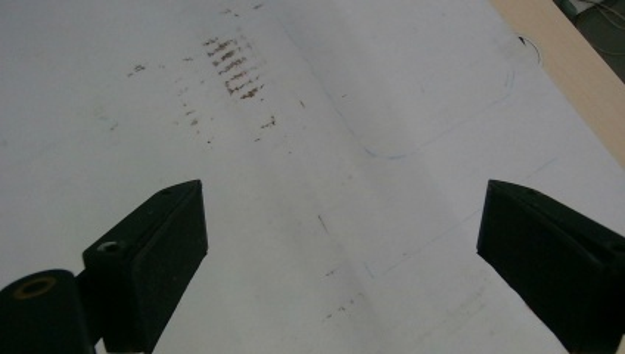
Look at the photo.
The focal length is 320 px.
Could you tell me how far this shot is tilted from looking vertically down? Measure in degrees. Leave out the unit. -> 15
